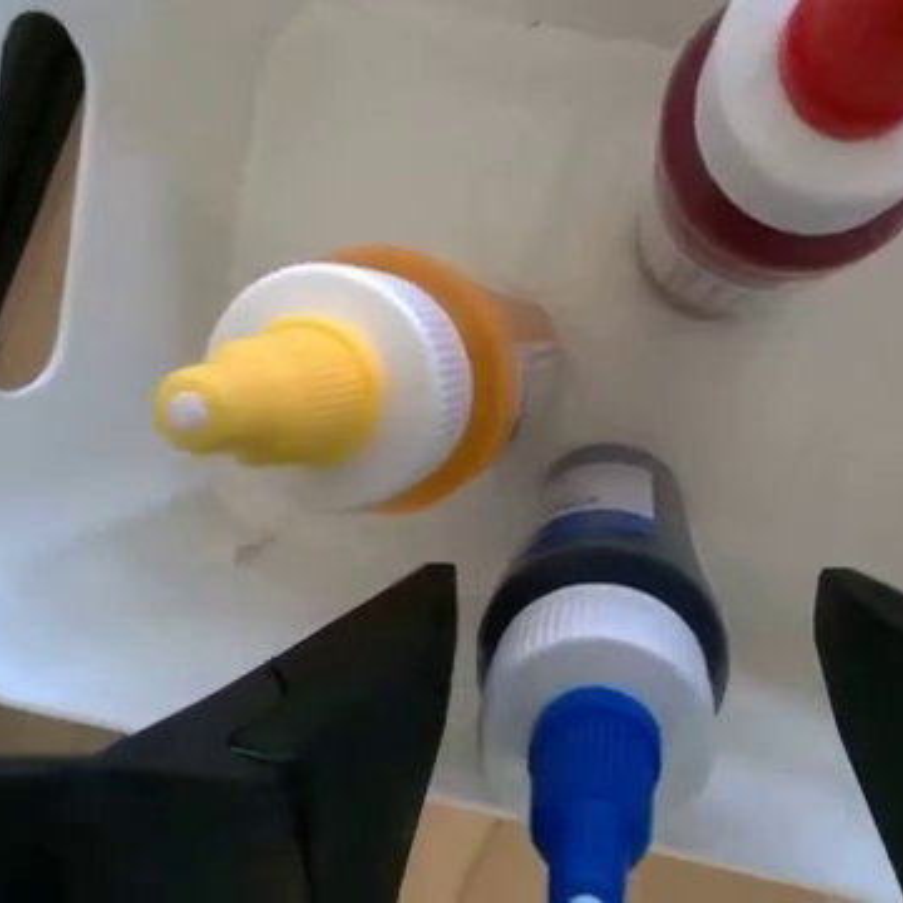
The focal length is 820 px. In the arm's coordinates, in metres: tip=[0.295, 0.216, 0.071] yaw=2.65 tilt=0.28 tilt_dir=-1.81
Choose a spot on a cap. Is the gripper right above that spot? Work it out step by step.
Cap: pixel (866, 48)
Where the gripper would land: (634, 600)
Error right in the image ~ 0.019 m
Error up in the image ~ 0.057 m
Image right, in the arm's axes = (cos(yaw), sin(yaw)) = (cos(2.65), sin(2.65)) = (-0.882, 0.472)
Image up, in the arm's axes = (-sin(yaw), cos(yaw)) = (-0.472, -0.882)
Move = error right * image right + error up * image up = 0.019 * (-0.882, 0.472) + 0.057 * (-0.472, -0.882) = (-0.044, -0.041) m
Target = tip + move = (0.295, 0.216) + (-0.044, -0.041) = (0.251, 0.175) m
Length of the move = sqrt((-0.044)**2 + (-0.041)**2) = 0.060 m
Lined up (within 0.02 m)? 0.060 >= 0.02, so no
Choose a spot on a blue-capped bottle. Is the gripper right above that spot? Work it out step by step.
Blue-capped bottle: pixel (605, 655)
Where the gripper would land: (634, 600)
Error right in the image ~ -0.003 m
Error up in the image ~ -0.001 m
Image right, in the arm's axes = (cos(yaw), sin(yaw)) = (cos(2.65), sin(2.65)) = (-0.882, 0.472)
Image up, in the arm's axes = (-sin(yaw), cos(yaw)) = (-0.472, -0.882)
Move = error right * image right + error up * image up = -0.003 * (-0.882, 0.472) + (-0.001) * (-0.472, -0.882) = (0.003, -0.001) m
Target = tip + move = (0.295, 0.216) + (0.003, -0.001) = (0.298, 0.215) m
Length of the move = sqrt(0.003**2 + (-0.001)**2) = 0.003 m
Lined up (within 0.02 m)? 0.003 < 0.02, so yes
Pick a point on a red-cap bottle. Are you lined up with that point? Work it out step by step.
Red-cap bottle: pixel (829, 89)
Where the gripper would land: (634, 600)
Error right in the image ~ 0.017 m
Error up in the image ~ 0.055 m
Image right, in the arm's axes = (cos(yaw), sin(yaw)) = (cos(2.65), sin(2.65)) = (-0.882, 0.472)
Image up, in the arm's axes = (-sin(yaw), cos(yaw)) = (-0.472, -0.882)
Move = error right * image right + error up * image up = 0.017 * (-0.882, 0.472) + 0.055 * (-0.472, -0.882) = (-0.041, -0.040) m
Target = tip + move = (0.295, 0.216) + (-0.041, -0.040) = (0.254, 0.176) m
Length of the move = sqrt((-0.041)**2 + (-0.040)**2) = 0.057 m
Lined up (within 0.02 m)? 0.057 >= 0.02, so no
